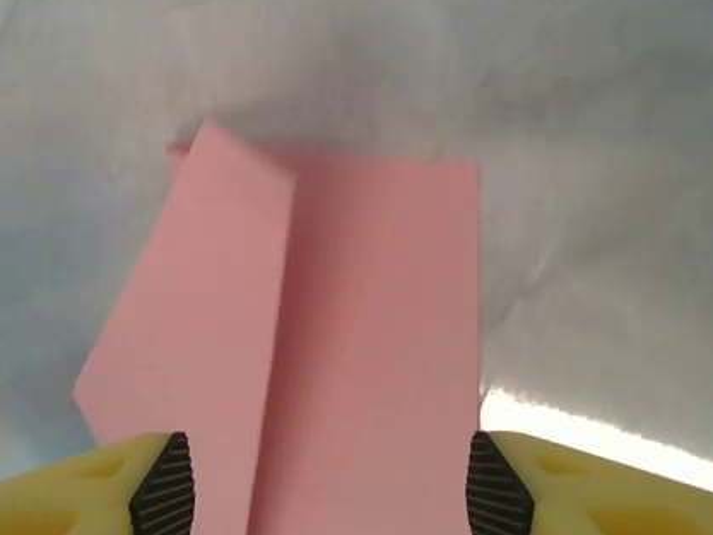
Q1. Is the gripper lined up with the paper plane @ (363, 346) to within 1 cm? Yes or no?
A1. No

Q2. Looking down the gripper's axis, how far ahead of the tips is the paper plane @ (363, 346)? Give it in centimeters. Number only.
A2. 5.9

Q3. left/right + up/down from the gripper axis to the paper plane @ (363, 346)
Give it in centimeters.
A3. right: 0.9, down: 2.5

